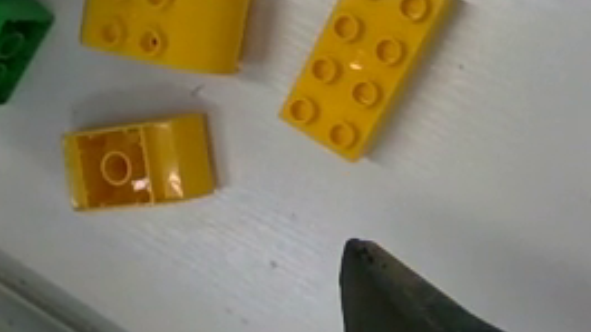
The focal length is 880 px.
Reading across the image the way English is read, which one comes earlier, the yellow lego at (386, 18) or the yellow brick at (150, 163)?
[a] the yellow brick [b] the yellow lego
a
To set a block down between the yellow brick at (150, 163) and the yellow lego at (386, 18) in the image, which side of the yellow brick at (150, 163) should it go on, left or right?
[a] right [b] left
a
